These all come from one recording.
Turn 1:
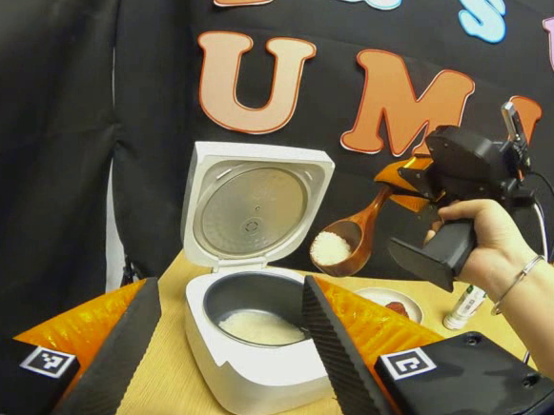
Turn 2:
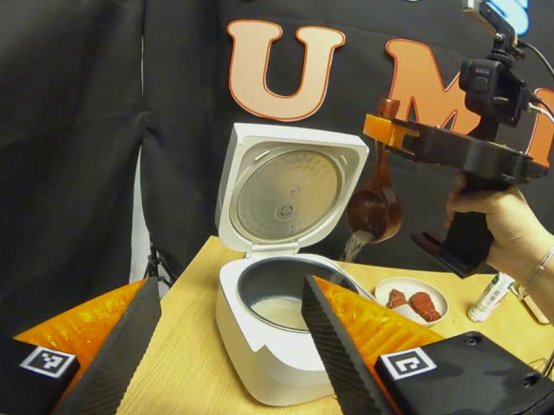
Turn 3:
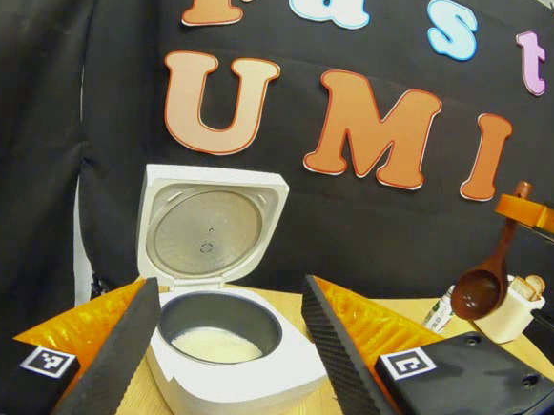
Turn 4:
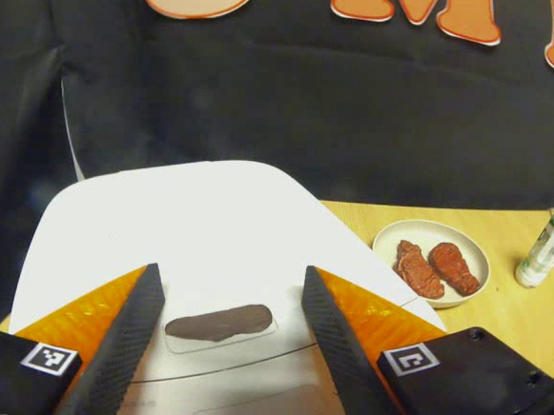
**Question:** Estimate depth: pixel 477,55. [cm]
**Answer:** 43.6

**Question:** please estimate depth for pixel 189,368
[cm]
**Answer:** 12.4

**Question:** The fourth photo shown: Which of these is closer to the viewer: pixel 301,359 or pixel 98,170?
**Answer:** pixel 301,359

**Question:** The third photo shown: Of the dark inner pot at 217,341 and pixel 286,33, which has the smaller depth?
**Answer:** dark inner pot at 217,341

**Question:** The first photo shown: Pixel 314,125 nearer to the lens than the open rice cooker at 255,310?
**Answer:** No

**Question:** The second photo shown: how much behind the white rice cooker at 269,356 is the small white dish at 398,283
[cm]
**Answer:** 42.5

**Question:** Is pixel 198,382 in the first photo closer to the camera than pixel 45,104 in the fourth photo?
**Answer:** Yes

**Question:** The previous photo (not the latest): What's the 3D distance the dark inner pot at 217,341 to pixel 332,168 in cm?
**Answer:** 56.5

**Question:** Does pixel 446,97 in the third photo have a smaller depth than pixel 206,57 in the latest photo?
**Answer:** No

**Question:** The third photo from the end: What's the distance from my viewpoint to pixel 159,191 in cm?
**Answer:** 96.4

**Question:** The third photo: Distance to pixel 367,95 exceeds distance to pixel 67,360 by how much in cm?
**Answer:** 67.6

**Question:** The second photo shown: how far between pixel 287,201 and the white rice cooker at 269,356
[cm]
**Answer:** 27.7

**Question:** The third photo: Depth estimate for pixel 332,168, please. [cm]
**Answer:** 81.2

